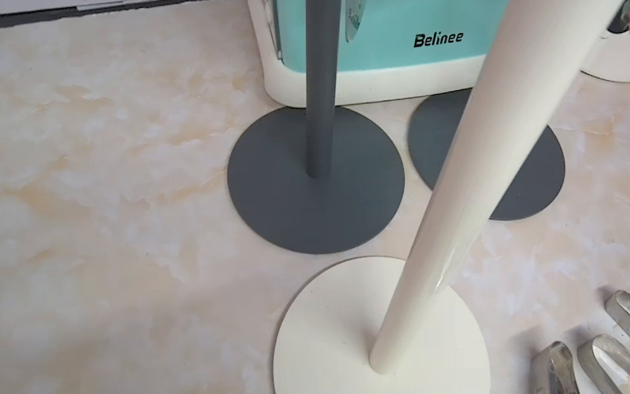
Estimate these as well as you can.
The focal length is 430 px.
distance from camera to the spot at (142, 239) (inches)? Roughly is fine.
Around 12 inches.
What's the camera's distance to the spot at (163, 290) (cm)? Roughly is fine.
Around 29 centimeters.
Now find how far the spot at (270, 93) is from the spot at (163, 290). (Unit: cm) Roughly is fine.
Around 17 centimeters.
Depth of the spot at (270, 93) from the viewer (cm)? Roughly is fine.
Around 37 centimeters.
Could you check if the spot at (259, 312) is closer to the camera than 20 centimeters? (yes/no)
No.
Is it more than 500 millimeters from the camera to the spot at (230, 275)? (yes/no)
No.
